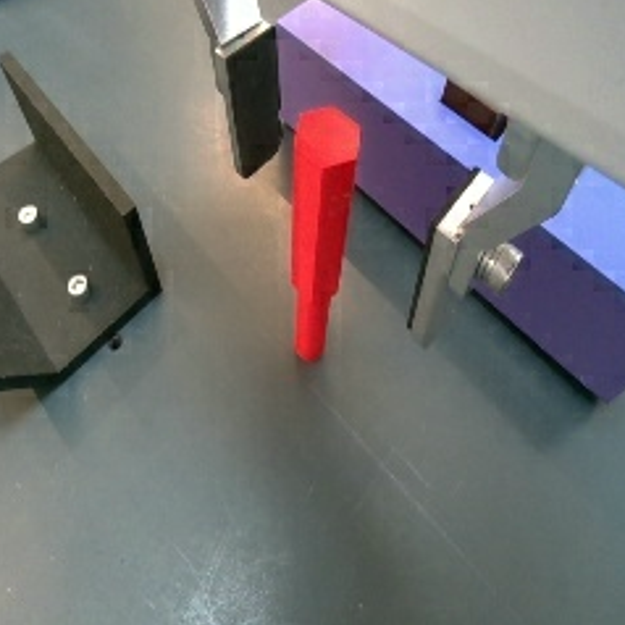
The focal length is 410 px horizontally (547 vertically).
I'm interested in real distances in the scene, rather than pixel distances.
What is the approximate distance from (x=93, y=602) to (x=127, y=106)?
9.06 inches

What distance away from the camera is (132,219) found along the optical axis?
0.18 m

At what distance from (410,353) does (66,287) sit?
0.588 feet

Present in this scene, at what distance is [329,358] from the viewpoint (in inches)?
8.17

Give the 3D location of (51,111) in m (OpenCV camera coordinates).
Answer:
(-0.130, -0.075, 0.202)

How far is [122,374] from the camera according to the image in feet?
0.65

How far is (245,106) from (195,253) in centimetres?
9.0

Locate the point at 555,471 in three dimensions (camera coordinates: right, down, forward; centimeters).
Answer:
(11.4, 5.6, 19.0)

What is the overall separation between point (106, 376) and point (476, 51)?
0.19 meters

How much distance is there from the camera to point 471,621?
0.533 feet

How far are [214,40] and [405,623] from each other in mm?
180

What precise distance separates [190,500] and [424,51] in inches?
6.22

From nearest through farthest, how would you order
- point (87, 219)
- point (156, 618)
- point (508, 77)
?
point (508, 77), point (156, 618), point (87, 219)

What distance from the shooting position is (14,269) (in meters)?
0.21

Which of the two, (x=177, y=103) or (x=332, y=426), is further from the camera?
(x=177, y=103)

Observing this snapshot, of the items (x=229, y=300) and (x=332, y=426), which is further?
(x=229, y=300)

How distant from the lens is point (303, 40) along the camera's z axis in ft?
0.75

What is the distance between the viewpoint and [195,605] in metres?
0.16

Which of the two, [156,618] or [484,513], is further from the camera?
[484,513]

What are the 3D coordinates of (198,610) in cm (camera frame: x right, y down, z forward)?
(-4.5, 8.8, 15.9)

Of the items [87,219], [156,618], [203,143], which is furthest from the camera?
[203,143]

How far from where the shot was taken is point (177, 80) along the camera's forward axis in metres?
0.29

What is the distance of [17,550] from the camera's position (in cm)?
16.4
